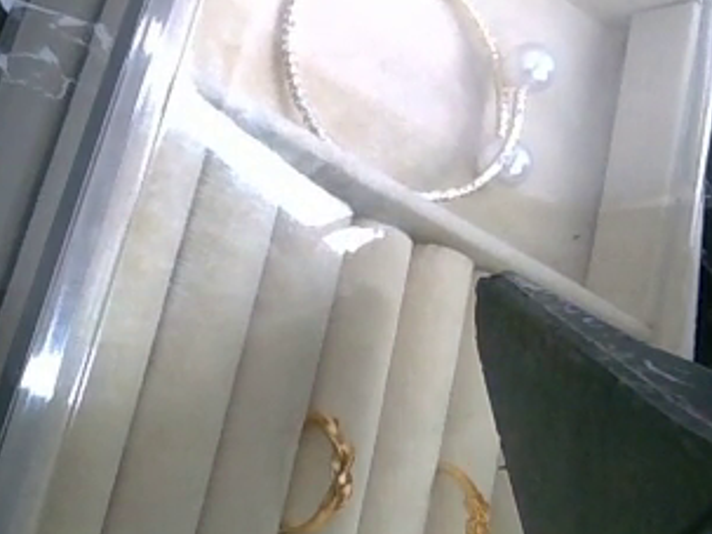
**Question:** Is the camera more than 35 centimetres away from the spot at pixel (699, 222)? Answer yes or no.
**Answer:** no

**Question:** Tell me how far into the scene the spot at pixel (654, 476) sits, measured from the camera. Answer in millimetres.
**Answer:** 98 millimetres

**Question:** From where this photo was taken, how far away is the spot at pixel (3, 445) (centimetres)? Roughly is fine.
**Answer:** 11 centimetres

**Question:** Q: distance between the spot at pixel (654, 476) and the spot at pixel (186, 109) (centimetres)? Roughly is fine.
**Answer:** 9 centimetres

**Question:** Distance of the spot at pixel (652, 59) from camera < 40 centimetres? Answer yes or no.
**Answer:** yes

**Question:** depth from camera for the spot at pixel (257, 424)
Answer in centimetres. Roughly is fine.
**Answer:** 16 centimetres

